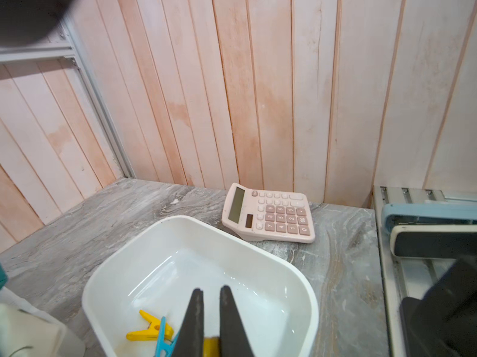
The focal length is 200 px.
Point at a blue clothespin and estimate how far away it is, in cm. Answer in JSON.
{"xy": [162, 346], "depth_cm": 21.9}
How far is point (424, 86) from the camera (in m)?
0.289
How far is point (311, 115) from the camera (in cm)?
38.0
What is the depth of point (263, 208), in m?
0.358
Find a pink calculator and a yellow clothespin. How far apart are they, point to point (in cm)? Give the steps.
Pink calculator: pixel (264, 214), depth ≈ 34.7 cm
Yellow clothespin: pixel (148, 335), depth ≈ 23.2 cm
Offset across the image ≈ 19.6 cm
Depth offset = 34.7 - 23.2 = 11.5 cm
Distance = √(offset across the image² + depth offset²) = √(19.6² + 11.5²) = 22.7 cm
